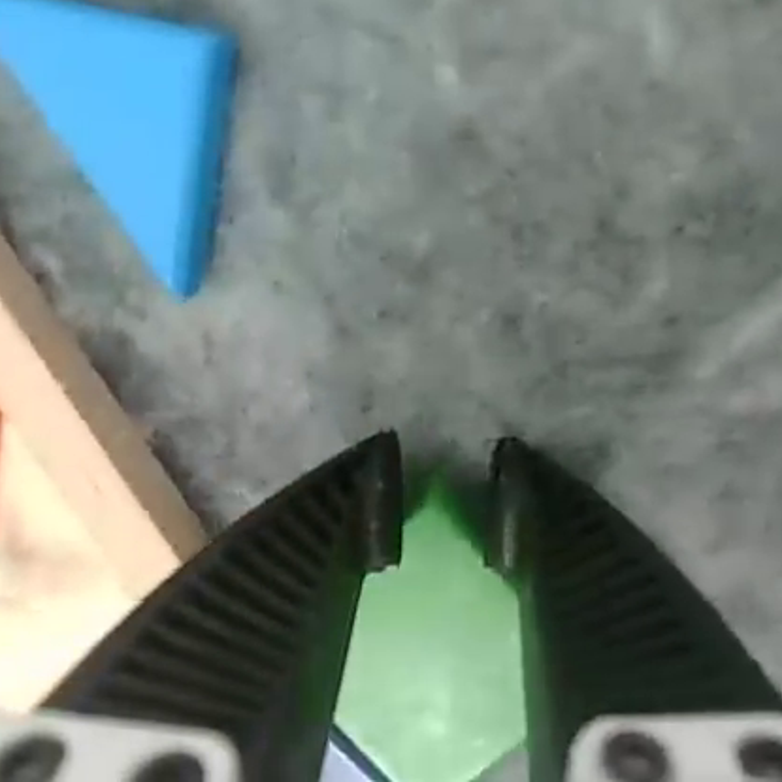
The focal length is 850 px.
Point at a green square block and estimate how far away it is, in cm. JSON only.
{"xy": [432, 705], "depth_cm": 12.3}
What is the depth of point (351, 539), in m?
0.107
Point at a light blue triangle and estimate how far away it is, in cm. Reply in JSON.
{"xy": [134, 89], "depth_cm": 10.8}
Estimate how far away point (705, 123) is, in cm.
10.4
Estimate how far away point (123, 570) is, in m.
0.123
